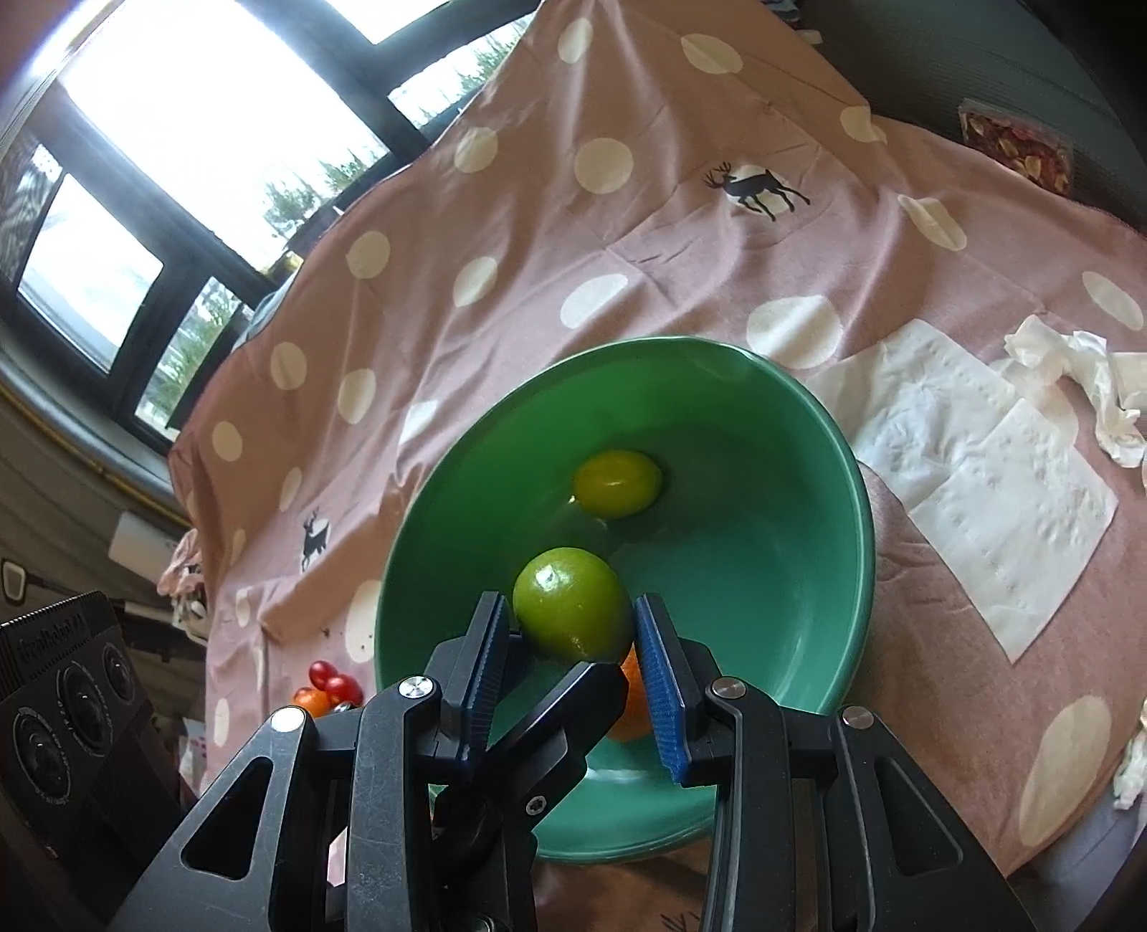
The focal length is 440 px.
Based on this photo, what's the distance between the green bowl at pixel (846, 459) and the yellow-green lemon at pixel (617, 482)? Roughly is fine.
12 cm
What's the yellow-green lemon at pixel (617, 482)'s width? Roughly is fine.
5 cm
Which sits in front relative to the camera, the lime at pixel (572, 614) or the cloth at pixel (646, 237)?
The lime
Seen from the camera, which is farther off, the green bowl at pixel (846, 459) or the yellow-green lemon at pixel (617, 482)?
The yellow-green lemon
